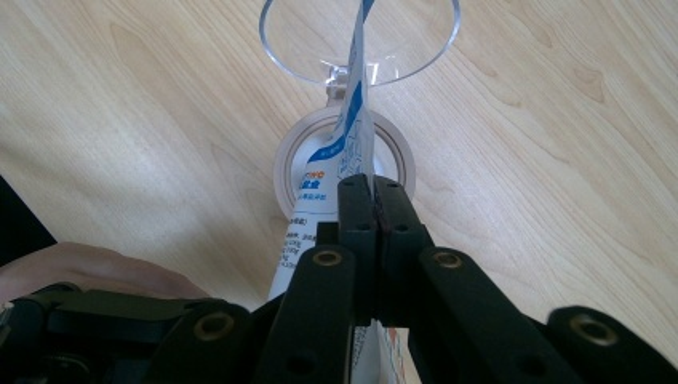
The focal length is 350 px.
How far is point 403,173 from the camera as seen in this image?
19.6cm

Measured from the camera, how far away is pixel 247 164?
0.280 m

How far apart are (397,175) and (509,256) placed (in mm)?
160

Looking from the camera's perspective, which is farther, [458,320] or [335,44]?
[335,44]

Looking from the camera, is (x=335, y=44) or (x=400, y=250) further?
(x=335, y=44)

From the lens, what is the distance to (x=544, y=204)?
0.972 feet

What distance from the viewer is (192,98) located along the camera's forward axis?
0.280 metres

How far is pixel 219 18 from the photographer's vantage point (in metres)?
0.284

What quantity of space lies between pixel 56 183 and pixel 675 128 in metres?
0.524

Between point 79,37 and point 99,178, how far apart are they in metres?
0.115

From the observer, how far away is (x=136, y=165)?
27.5 cm

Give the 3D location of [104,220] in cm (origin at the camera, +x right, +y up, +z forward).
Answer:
(-18.3, -2.2, 27.1)

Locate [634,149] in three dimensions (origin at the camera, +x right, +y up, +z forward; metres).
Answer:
(0.261, 0.037, 0.304)

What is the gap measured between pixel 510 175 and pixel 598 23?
0.160 meters

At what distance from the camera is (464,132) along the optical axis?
294mm

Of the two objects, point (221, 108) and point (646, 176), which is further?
point (646, 176)

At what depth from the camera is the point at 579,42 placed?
30.5 cm
